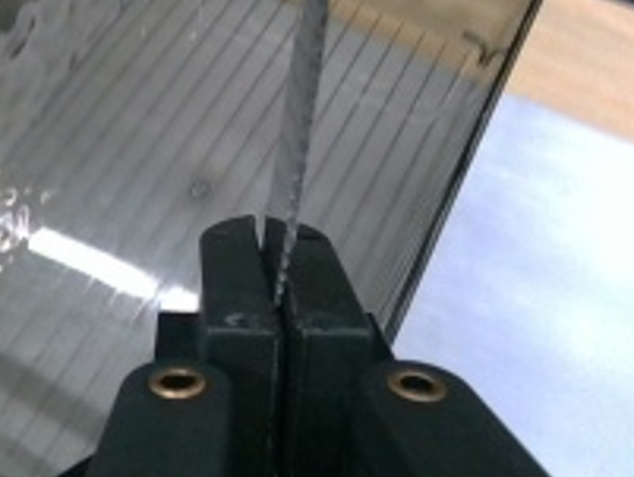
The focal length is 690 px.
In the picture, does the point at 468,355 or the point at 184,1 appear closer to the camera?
the point at 468,355

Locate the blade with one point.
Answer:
(301, 64)

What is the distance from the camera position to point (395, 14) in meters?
0.308

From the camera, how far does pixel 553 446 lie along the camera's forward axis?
0.811 ft

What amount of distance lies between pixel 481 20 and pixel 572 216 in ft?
0.295

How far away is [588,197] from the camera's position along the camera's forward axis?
28.9 centimetres

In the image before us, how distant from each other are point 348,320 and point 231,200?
187mm

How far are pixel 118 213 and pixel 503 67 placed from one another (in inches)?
5.49

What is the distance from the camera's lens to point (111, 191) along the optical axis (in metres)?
0.253

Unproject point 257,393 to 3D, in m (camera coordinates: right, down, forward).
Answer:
(-0.007, 0.017, 0.078)

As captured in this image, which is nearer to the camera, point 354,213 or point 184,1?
point 354,213

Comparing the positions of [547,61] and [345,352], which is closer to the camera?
[345,352]

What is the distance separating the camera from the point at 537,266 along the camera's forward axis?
0.273m

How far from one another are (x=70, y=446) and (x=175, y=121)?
0.130 m

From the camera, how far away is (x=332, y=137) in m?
0.280

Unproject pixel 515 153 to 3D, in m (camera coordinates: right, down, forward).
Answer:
(0.077, -0.034, 0.292)

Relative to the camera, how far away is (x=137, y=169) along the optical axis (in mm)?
259

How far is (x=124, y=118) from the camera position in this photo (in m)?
0.267

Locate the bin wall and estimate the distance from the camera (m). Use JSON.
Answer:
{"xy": [42, 203], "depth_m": 0.246}
